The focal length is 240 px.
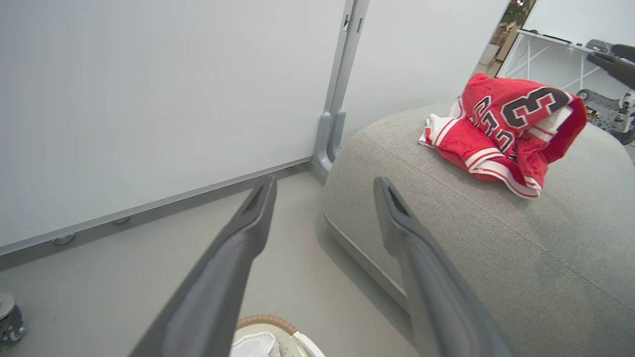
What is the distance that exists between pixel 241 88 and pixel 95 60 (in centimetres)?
25.1

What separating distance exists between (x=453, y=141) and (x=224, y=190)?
615mm

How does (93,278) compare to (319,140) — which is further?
(319,140)

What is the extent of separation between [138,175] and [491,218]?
2.104 ft

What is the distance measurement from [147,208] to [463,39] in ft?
4.25

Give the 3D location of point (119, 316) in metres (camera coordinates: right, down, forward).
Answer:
(-0.365, 0.270, 0.418)

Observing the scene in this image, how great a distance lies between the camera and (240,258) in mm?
72

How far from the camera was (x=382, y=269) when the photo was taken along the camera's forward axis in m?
0.47

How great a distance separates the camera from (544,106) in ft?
1.01

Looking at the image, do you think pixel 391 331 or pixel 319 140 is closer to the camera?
pixel 391 331

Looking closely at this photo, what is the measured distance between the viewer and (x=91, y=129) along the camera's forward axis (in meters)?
0.40

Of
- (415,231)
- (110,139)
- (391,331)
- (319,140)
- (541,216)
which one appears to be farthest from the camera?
(319,140)

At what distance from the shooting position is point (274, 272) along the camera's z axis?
547 millimetres

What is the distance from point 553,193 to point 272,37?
0.58 meters

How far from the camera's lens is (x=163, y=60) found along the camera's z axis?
0.41 metres

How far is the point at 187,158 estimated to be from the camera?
21.41 inches

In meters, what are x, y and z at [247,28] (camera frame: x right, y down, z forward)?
(-0.140, -0.281, 0.471)

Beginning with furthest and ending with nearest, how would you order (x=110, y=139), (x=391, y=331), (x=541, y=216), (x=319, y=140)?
(x=319, y=140) > (x=391, y=331) > (x=110, y=139) > (x=541, y=216)

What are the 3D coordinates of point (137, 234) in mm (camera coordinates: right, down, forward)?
(-426, 154, 553)

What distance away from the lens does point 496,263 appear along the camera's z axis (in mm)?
318

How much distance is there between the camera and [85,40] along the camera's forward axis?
332 millimetres

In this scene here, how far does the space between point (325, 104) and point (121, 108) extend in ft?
1.61
